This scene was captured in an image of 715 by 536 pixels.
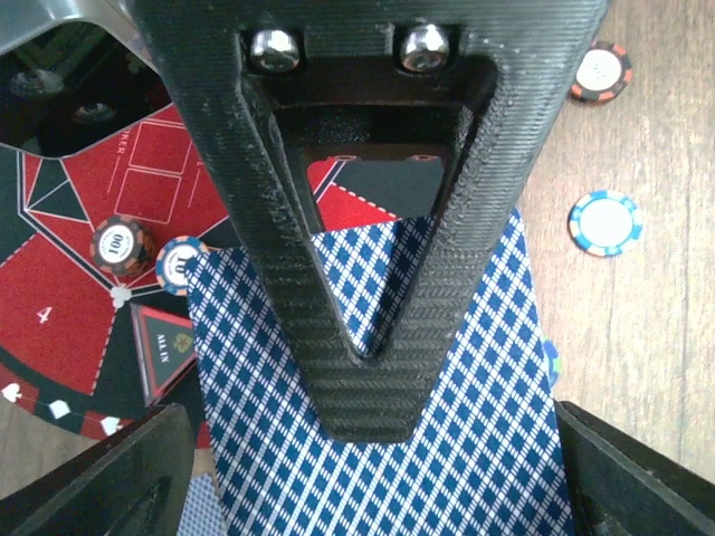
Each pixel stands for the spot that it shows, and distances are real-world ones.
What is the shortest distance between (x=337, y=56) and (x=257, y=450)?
66mm

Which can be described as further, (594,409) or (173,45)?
(594,409)

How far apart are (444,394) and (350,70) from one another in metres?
0.056

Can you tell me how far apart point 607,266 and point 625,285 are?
0.048 ft

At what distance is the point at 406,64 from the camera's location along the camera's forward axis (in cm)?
6.0

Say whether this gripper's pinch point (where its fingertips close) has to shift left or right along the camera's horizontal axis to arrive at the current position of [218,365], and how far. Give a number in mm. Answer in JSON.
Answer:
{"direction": "left", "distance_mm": 27}

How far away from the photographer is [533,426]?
0.256 feet

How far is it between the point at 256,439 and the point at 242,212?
4.2 cm

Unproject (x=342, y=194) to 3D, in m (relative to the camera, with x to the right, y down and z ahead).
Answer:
(-0.013, -0.051, 0.291)

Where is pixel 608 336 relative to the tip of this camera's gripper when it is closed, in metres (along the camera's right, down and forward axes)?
(0.143, 0.003, 0.158)

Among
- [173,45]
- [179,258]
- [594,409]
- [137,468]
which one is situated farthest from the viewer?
[179,258]

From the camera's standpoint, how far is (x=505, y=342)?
0.079 meters

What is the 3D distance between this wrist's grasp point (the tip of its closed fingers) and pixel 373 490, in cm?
1.8

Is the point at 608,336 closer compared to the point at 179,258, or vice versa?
the point at 608,336

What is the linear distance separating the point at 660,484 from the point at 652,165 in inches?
10.31

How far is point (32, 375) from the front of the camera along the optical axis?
12.11 inches

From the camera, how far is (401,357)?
6.9 cm

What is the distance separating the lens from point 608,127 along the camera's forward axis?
0.891 feet

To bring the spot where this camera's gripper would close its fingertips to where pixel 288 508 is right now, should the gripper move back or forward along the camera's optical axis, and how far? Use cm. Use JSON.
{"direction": "back", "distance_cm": 2.7}

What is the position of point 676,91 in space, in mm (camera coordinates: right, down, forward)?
(195, -112, 269)

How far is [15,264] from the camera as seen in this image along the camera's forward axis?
32.5cm

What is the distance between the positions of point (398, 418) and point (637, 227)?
0.248m

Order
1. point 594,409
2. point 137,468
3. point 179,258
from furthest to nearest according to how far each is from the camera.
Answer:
point 179,258, point 594,409, point 137,468

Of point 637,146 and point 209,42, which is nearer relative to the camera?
point 209,42

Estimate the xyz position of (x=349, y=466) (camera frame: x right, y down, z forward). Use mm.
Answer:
(-2, 35, 78)

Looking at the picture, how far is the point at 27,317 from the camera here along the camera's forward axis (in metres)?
0.316

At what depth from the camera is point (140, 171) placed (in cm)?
31.9
